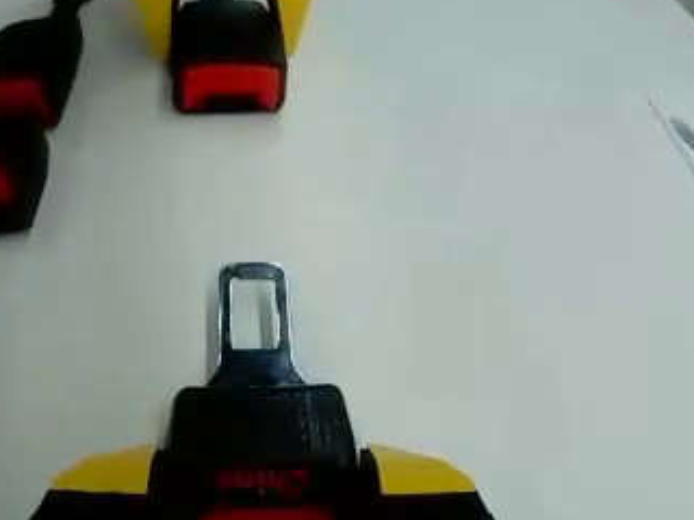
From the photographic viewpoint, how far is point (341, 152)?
0.679 feet

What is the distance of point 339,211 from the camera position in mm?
188

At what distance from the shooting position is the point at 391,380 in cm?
15.5

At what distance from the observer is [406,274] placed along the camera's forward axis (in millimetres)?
180

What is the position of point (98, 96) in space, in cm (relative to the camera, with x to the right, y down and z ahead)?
(-11.8, -8.2, 19.2)

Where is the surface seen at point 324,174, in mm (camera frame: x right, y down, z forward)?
(-9, -37, 197)

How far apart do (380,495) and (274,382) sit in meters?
0.052

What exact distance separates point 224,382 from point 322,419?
0.030 m

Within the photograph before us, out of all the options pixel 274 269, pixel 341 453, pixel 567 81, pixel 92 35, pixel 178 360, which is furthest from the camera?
pixel 567 81

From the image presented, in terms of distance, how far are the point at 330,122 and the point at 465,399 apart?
0.140 meters

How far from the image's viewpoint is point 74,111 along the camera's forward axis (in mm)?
183

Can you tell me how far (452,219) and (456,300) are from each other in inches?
1.58

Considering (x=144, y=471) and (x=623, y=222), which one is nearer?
(x=144, y=471)

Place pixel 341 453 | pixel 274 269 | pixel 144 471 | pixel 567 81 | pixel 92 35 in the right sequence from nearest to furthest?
pixel 144 471 → pixel 341 453 → pixel 274 269 → pixel 92 35 → pixel 567 81

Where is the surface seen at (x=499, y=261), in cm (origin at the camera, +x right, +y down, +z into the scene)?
(6.8, 0.0, 19.7)

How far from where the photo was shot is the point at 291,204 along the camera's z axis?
18.4 cm

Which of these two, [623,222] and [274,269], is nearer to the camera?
[274,269]

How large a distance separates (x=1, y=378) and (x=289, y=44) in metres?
0.193

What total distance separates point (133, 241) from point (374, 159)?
0.371ft

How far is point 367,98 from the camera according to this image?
0.235m

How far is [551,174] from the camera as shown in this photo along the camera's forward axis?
0.245m

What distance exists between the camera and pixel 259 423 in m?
0.113

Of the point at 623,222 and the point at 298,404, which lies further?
the point at 623,222
